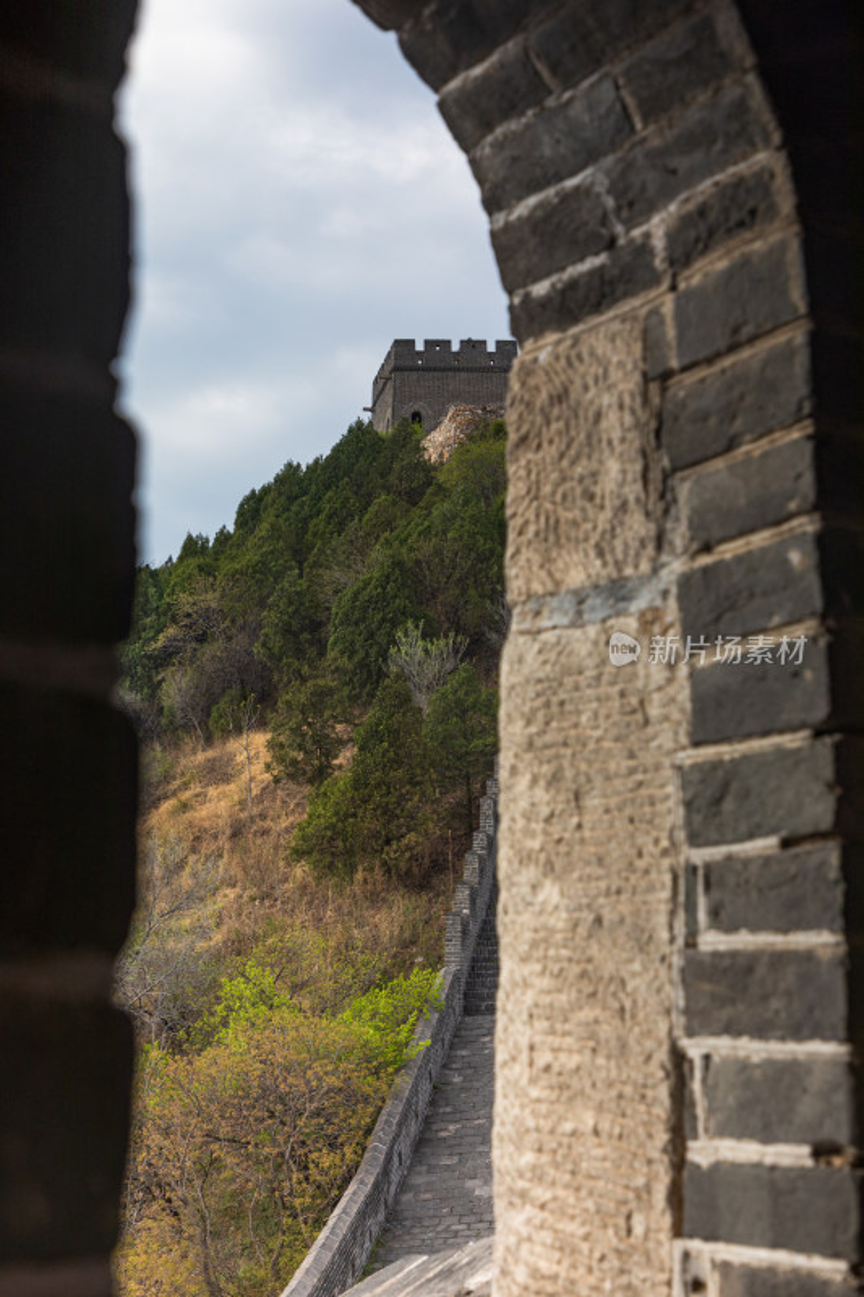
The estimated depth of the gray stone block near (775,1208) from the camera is 314 centimetres.
